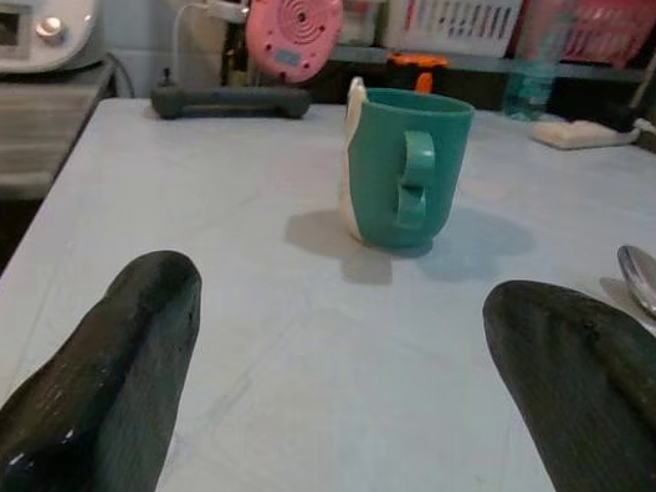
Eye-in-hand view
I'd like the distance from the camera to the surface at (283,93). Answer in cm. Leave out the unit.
65.4
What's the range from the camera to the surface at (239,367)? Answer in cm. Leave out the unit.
22.4
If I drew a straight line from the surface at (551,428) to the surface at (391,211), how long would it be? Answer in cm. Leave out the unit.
23.2
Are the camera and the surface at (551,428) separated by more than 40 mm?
Yep
